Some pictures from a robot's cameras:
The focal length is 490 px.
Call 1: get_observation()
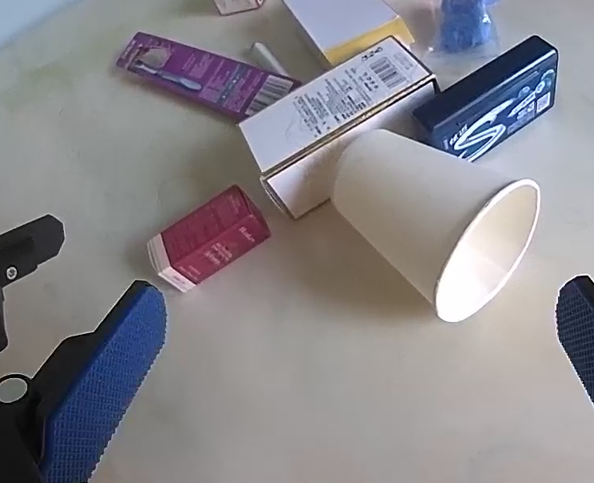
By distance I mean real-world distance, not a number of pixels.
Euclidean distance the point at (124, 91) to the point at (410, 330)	34.6 cm
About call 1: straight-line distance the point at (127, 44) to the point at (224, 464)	42.6 cm
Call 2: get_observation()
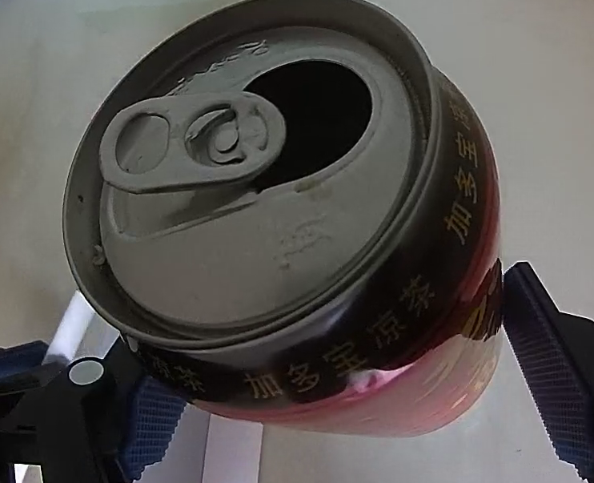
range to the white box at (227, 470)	19.0 cm
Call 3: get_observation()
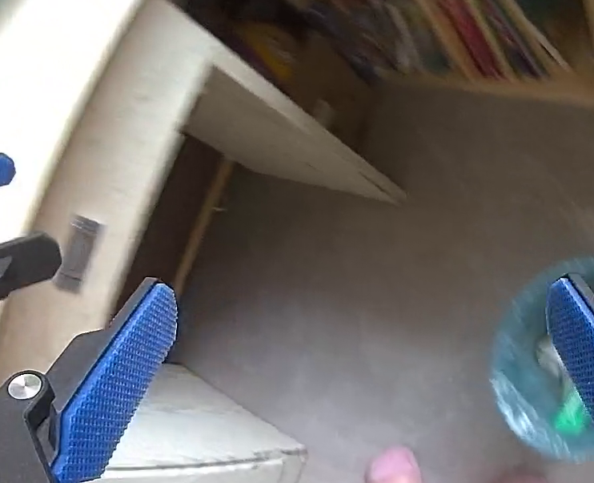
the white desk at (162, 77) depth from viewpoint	51.5 cm
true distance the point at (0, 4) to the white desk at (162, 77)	53.0 cm
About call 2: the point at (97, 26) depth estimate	41.6 cm
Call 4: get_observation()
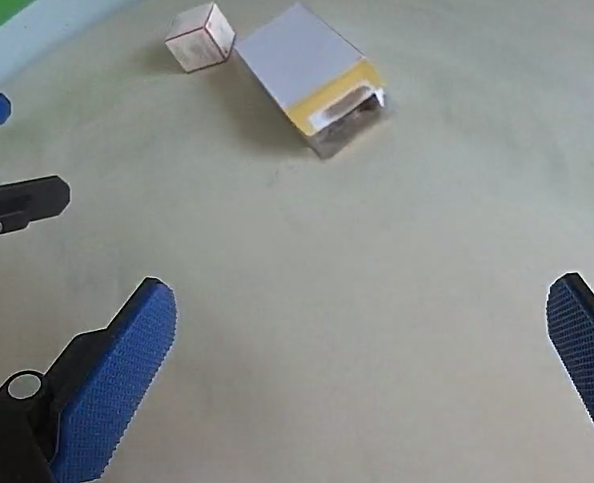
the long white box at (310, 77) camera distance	28.6 cm
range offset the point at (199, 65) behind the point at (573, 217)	18.2 cm
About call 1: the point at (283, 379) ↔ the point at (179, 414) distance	6.7 cm
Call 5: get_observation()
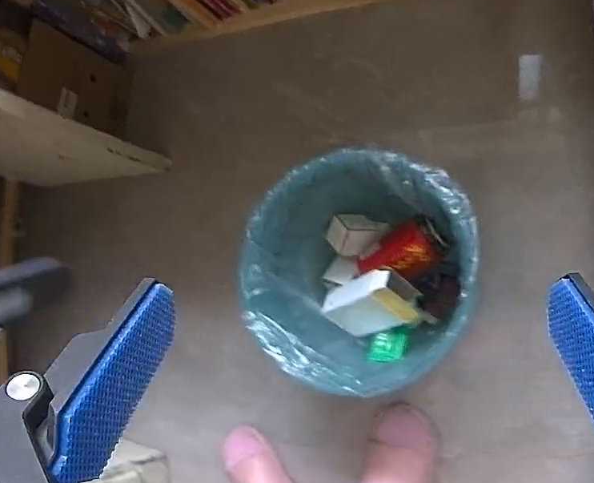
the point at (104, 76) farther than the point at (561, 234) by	30.5 cm
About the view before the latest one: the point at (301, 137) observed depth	31.5 cm
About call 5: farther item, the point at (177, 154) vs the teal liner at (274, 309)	the point at (177, 154)
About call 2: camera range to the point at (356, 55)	6.9 cm
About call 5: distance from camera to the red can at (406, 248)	58.9 cm
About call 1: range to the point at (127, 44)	47.7 cm
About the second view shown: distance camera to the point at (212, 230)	6.3 cm
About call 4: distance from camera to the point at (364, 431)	21.6 cm
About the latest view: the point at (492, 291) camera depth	67.5 cm
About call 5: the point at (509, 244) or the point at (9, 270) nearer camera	the point at (9, 270)
